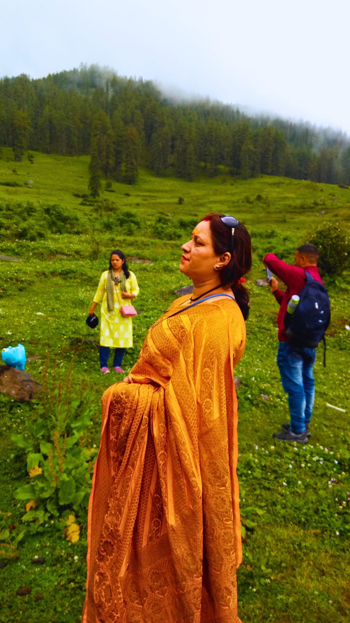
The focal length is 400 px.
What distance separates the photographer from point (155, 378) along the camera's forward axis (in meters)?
2.20

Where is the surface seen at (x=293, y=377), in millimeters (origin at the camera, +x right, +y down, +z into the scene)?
(1711, 955, 5707)

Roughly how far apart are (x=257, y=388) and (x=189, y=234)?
76.5 feet

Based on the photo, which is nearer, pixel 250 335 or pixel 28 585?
pixel 28 585

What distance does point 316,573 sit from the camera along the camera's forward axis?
11.9 ft

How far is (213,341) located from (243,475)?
3.64m

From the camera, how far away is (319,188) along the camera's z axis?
74938 mm

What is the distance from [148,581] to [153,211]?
45136 millimetres

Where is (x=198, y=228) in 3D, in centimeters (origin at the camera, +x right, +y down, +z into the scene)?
(14, -50, 239)

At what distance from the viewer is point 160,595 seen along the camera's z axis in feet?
6.65

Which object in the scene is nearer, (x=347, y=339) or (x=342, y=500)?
(x=342, y=500)

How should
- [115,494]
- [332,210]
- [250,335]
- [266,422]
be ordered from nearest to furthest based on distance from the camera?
1. [115,494]
2. [266,422]
3. [250,335]
4. [332,210]

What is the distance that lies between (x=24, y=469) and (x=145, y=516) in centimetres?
302

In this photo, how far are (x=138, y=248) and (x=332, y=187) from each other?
67508mm

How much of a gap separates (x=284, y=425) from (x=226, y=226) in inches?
193

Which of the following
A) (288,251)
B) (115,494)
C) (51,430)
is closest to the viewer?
(115,494)

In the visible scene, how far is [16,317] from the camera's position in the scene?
10477mm

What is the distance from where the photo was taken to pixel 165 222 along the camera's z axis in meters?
32.2

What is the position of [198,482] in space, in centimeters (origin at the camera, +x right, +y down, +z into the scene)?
(11, 84, 194)

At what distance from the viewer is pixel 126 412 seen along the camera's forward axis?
2180 millimetres

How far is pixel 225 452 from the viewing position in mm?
2018

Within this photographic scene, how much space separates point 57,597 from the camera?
3125 mm

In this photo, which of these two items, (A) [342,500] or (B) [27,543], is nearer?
(B) [27,543]
